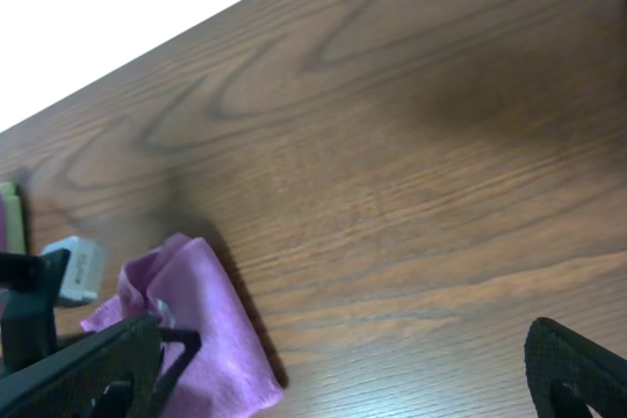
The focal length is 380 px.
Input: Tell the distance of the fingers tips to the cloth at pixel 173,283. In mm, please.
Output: 270 mm
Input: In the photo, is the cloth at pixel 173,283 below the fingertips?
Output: no
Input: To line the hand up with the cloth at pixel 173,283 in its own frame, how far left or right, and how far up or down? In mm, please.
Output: left by 143 mm, down by 122 mm
